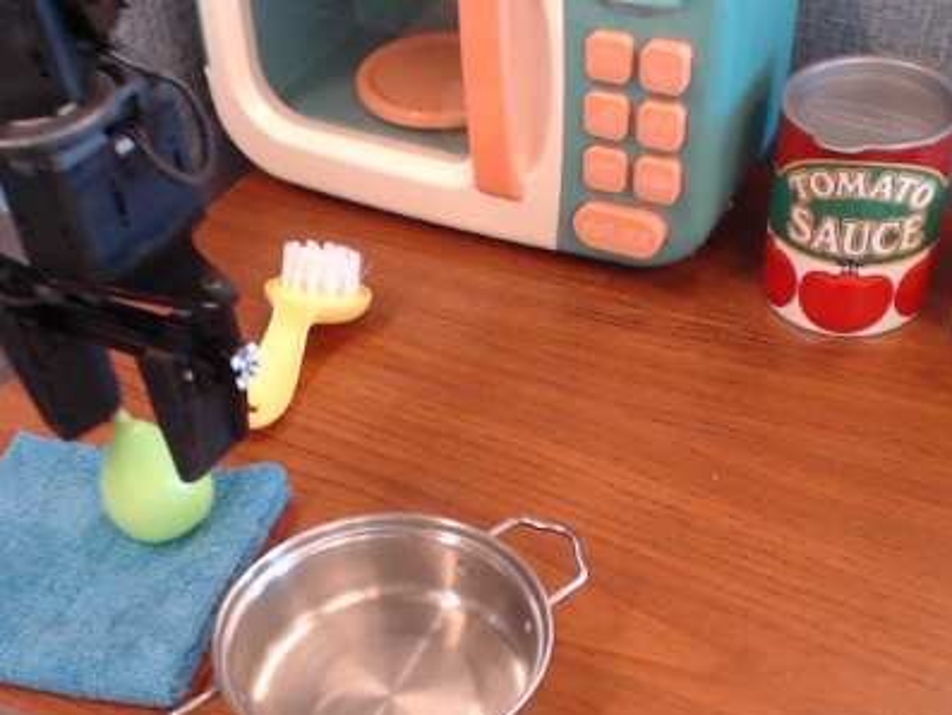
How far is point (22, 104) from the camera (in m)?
0.369
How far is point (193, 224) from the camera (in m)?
0.418
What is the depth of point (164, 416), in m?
0.418
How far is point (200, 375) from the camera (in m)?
0.407
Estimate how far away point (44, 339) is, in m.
0.439
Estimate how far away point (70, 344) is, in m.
0.451
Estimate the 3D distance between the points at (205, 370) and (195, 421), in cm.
1.5
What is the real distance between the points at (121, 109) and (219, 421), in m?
0.092
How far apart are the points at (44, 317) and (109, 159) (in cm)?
6.7
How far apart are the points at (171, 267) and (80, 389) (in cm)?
7.5
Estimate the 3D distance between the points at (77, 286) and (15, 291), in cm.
3.8
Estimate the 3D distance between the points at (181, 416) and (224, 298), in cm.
4.1
